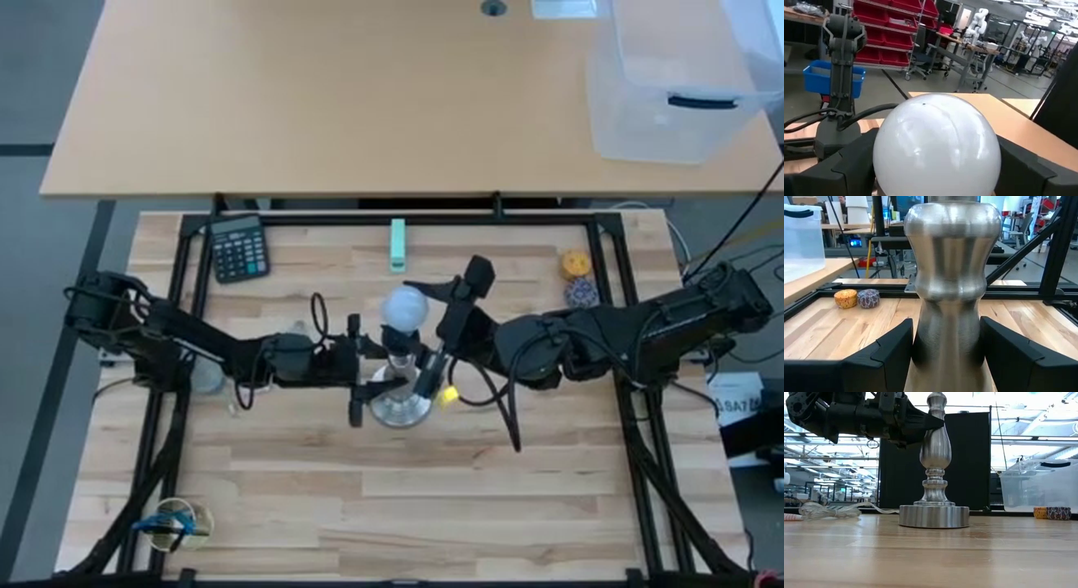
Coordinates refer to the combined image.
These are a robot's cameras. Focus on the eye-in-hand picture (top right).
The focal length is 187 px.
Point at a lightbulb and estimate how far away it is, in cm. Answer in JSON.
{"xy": [935, 153], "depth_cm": 7.1}
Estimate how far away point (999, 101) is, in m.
1.291
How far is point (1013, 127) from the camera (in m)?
1.020
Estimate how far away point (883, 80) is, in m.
3.052
